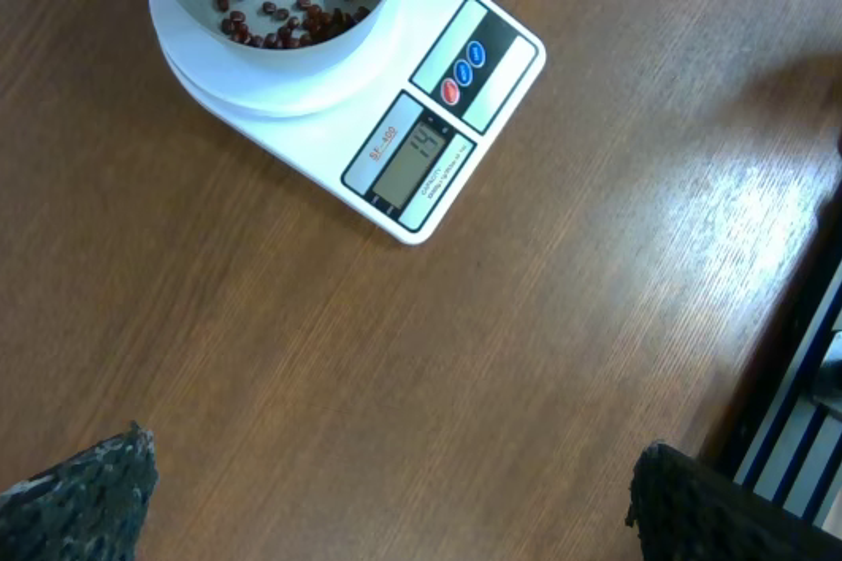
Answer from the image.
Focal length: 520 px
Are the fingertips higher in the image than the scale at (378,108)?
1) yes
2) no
2)
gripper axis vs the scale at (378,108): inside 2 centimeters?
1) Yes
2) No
2)
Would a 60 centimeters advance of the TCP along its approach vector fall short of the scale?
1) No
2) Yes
1)
